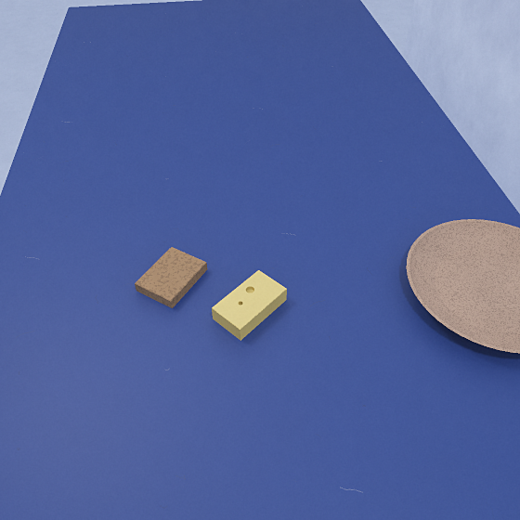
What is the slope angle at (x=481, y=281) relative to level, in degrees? 0
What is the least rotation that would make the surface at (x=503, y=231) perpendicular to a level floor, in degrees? 57
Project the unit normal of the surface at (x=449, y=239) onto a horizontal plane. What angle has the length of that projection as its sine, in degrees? 26
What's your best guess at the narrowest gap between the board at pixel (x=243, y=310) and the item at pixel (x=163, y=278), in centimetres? 4
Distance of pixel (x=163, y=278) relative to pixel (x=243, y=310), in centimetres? 10
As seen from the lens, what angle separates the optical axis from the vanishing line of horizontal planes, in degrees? 46
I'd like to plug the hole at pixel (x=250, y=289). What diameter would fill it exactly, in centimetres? 1
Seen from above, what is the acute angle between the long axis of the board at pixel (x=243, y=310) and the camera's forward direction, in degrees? 43
